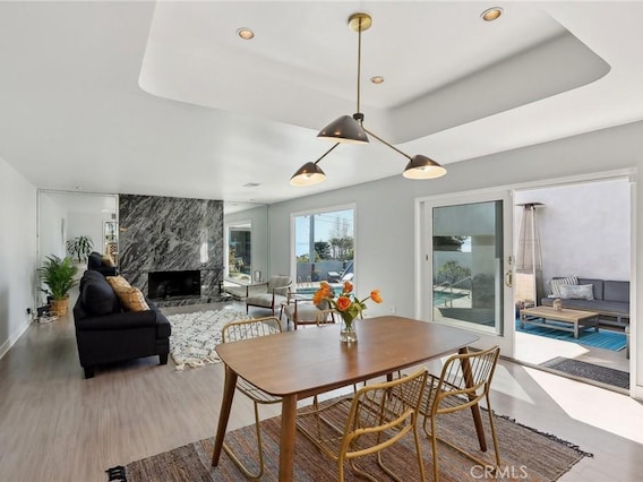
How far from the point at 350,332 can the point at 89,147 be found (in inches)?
138

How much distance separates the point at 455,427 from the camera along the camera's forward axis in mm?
2564

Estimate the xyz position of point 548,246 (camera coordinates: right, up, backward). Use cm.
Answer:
(443, -10, -680)

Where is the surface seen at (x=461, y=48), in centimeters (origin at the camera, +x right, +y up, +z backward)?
(94, 131, -233)

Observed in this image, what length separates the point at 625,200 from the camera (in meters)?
5.95

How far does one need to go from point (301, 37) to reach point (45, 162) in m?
4.02

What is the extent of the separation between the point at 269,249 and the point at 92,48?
7.14 metres

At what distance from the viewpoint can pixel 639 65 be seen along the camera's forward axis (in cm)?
204

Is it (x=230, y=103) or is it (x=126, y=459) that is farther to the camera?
(x=230, y=103)

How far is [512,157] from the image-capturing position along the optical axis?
388 cm

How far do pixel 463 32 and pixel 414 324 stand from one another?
205 centimetres

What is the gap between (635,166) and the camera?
302 centimetres

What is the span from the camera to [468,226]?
4439 millimetres

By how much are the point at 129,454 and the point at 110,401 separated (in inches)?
36.6

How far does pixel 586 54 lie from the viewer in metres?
2.22

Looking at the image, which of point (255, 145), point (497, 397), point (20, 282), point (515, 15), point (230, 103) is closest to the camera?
point (515, 15)

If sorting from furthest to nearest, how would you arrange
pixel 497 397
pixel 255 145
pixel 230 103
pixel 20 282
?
1. pixel 20 282
2. pixel 255 145
3. pixel 497 397
4. pixel 230 103

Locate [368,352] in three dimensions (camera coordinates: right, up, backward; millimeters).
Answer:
(272, -652, -1991)

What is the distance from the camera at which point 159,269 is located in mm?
7413

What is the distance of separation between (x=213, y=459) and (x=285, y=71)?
2732mm

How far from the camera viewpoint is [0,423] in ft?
8.08

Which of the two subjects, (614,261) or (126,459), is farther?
(614,261)

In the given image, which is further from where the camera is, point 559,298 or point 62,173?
point 559,298
